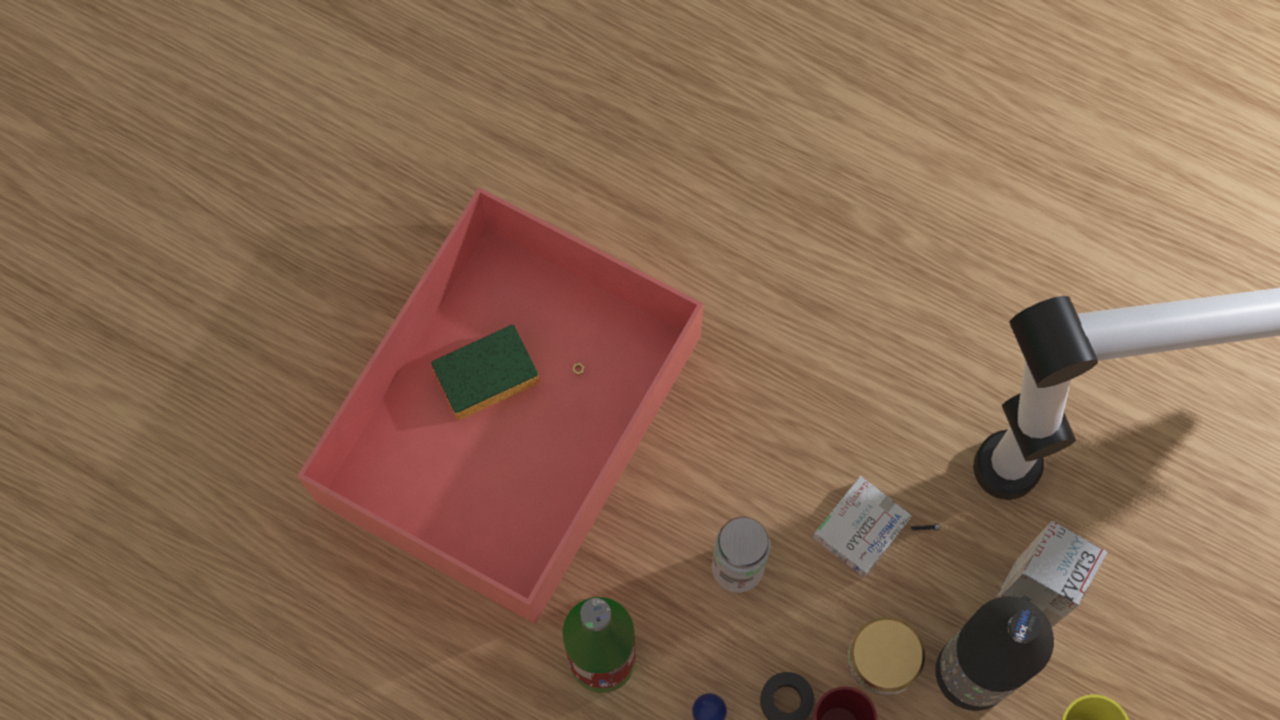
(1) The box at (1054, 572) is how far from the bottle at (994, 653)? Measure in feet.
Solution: 0.5
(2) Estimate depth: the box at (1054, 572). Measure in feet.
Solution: 6.5
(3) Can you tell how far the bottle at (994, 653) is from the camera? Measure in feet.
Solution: 6.2
